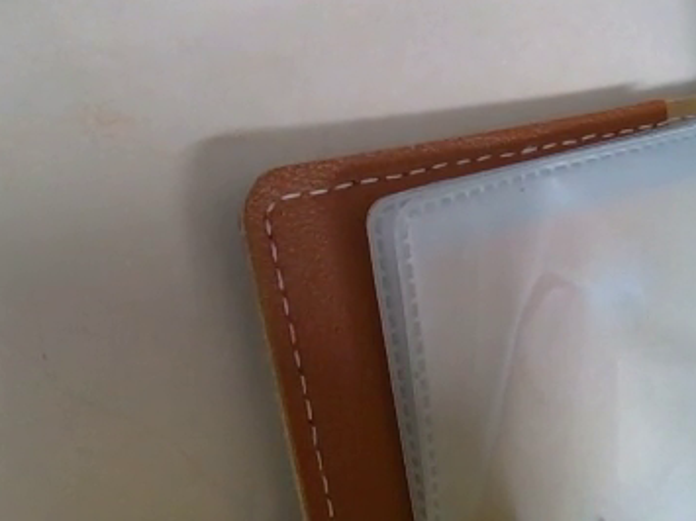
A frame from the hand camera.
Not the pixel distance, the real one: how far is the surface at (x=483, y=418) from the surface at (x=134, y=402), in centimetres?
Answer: 4.1 centimetres
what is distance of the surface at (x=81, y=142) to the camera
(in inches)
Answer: 3.4 inches
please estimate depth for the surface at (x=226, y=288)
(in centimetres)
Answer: 9.1 centimetres
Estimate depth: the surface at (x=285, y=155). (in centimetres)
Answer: 9.2 centimetres
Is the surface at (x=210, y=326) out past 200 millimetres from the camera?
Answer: no
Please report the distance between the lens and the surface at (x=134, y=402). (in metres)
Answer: 0.088 metres
